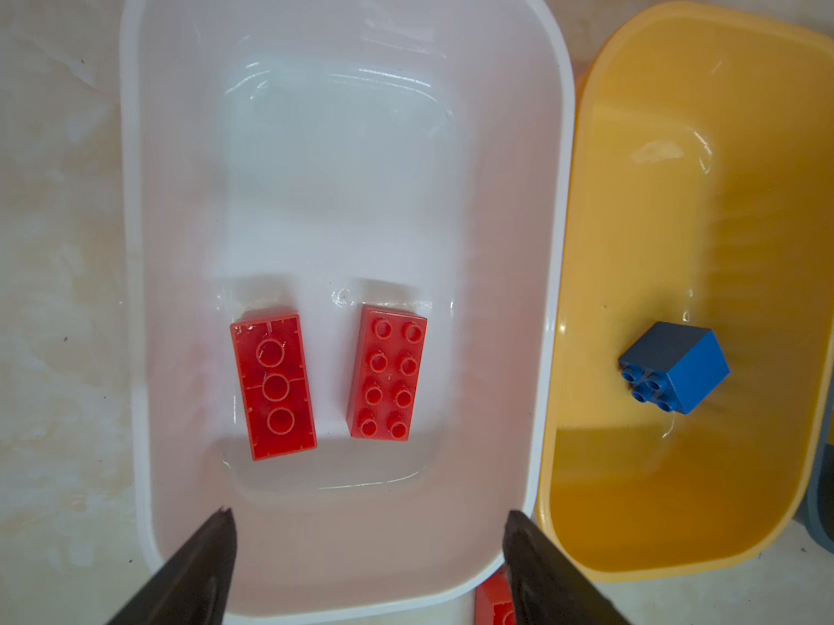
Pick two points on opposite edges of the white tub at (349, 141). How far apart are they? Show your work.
Physical span ≈ 16.2 cm
Edges: (129, 313), (555, 313)
Apparent span = 555 - 129 = 426 px
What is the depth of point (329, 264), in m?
0.197
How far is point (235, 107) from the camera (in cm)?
17.9
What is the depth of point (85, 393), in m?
0.185
